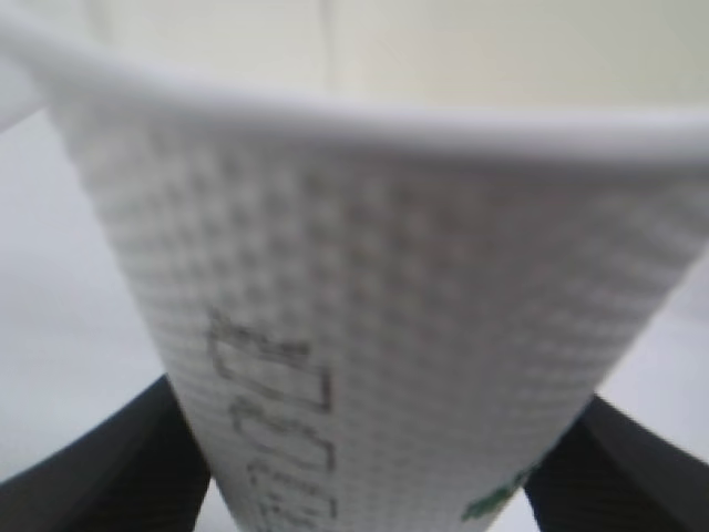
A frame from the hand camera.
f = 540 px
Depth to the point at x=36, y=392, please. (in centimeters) Roughly 27.0 centimeters.
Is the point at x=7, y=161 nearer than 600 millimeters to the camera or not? yes
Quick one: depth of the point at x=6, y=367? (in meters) Close to 0.282 meters.
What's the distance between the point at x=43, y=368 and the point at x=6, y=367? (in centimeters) I get 1.9 centimeters.
